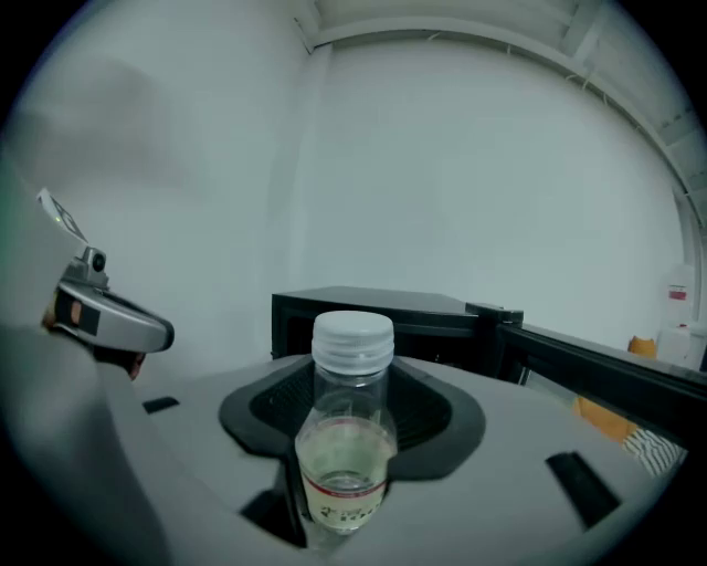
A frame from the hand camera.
Along the viewing direction, how far away is the spot at pixel (234, 365) (centimeters)? Round it. 52 cm.
The spot at pixel (224, 294) or the spot at pixel (430, 323), which one's closer? The spot at pixel (430, 323).
Now find how far the spot at pixel (234, 365) is from the spot at pixel (338, 216). (Unit: centimeters) Round it. 70 cm.
